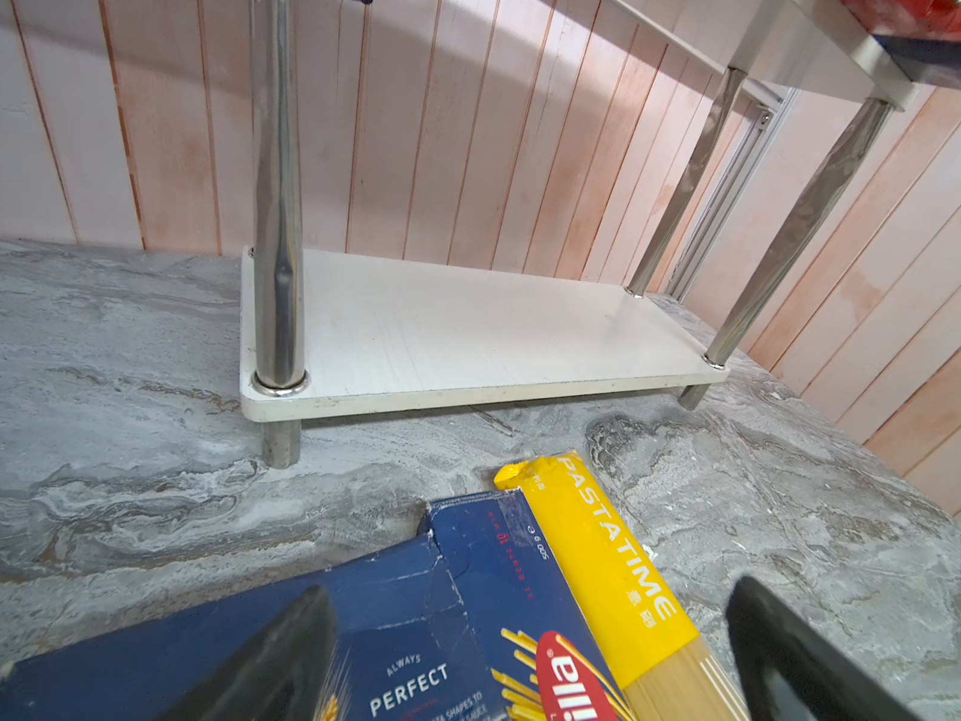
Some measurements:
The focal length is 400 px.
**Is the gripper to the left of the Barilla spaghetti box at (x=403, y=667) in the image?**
No

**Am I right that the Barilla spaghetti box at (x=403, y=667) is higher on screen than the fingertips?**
No

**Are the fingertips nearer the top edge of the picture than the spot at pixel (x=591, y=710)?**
Yes

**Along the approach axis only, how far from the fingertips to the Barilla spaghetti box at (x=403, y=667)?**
2.4 centimetres

